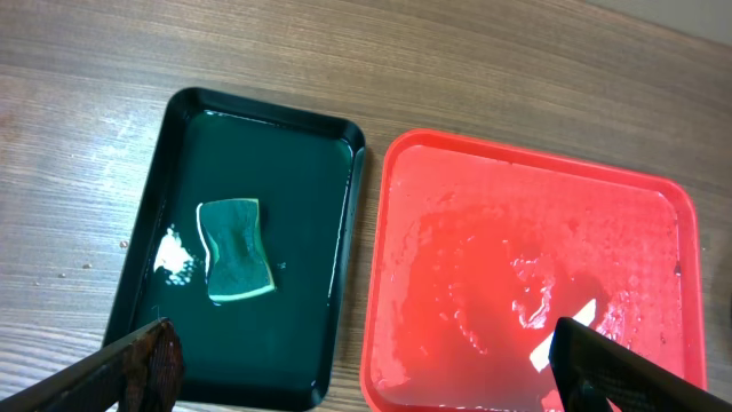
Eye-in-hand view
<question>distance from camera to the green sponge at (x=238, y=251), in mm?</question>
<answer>347 mm.</answer>
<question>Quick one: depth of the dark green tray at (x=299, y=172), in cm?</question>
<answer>38.3 cm.</answer>
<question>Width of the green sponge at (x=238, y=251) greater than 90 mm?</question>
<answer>No.</answer>
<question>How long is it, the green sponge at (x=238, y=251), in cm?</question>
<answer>9.4 cm.</answer>
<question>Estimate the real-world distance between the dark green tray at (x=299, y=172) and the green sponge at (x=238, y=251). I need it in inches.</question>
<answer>3.9 in.</answer>
